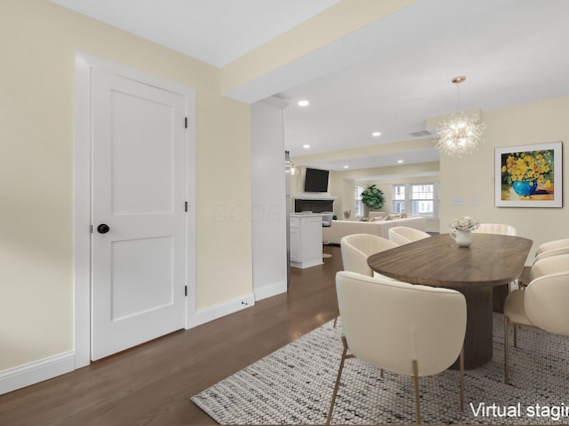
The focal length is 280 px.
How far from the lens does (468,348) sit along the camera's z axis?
6.13ft

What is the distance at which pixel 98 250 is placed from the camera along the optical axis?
1999 millimetres

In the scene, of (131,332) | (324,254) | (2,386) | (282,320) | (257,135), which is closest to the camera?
(2,386)

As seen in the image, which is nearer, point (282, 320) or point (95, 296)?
point (95, 296)

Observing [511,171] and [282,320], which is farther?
[511,171]

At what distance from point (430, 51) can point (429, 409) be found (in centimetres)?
286

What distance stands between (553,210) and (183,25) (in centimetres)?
501

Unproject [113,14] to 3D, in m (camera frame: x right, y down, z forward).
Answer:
(-1.22, -1.42, 1.97)

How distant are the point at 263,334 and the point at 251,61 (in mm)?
2396

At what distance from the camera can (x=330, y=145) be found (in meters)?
7.15

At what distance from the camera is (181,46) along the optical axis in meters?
2.40

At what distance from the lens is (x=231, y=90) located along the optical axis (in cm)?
270

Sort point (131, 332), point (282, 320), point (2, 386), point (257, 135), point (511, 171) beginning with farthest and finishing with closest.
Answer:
point (511, 171) → point (257, 135) → point (282, 320) → point (131, 332) → point (2, 386)

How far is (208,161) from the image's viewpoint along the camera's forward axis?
270cm

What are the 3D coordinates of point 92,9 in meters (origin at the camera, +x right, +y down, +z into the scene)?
(-1.33, -1.41, 1.91)

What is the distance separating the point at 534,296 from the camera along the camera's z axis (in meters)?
1.61

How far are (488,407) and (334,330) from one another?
3.74ft

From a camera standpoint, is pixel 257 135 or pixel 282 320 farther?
pixel 257 135

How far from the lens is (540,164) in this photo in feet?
13.2

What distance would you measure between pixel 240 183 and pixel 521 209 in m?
4.06

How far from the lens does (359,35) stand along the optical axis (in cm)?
188

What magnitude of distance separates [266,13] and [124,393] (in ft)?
8.74

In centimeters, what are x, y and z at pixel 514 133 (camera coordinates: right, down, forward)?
(333, -115, 422)
